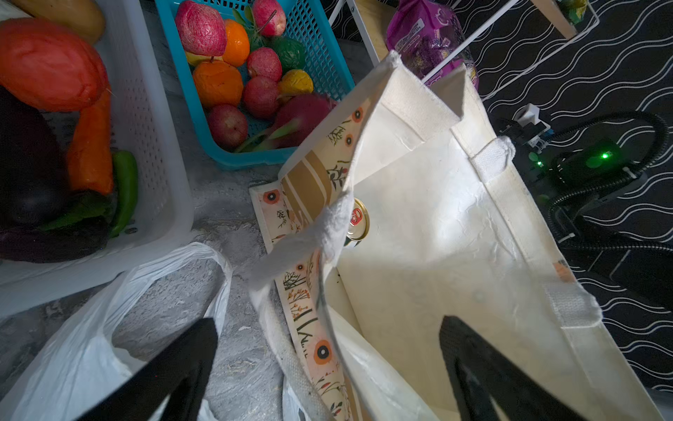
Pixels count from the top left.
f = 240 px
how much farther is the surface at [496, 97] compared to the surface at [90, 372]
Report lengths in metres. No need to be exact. approximately 0.40 m
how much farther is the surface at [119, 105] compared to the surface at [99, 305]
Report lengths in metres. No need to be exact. approximately 0.11 m
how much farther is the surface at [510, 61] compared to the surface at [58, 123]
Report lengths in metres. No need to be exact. approximately 0.27 m
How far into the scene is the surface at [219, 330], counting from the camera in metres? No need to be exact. approximately 0.26 m
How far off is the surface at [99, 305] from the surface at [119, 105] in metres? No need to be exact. approximately 0.23 m
